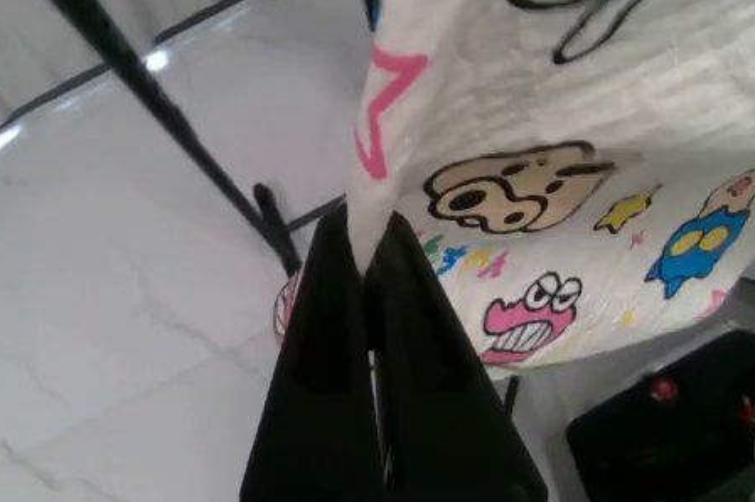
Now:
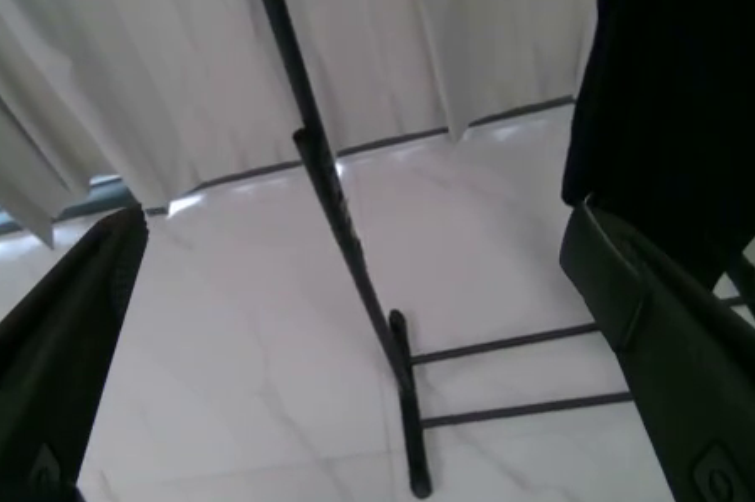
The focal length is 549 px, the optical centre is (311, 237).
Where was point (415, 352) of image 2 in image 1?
[288, 220]
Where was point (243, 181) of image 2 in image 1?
[62, 97]
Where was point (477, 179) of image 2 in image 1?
[307, 30]
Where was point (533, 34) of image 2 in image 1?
out of view
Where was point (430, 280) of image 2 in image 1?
[284, 145]
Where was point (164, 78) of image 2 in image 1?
out of view
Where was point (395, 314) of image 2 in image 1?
[258, 188]
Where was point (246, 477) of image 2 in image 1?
[153, 393]
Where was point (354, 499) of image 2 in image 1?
[263, 376]
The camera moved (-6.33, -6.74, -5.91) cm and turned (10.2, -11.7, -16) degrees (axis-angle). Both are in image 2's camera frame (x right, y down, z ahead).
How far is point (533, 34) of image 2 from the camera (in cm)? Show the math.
Same point in image 1: out of view, so can't triangulate
Depth by eye ≈ 144.7 cm
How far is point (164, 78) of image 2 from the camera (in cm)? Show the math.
Same point in image 1: out of view, so can't triangulate
Depth by eye ≈ 148.9 cm
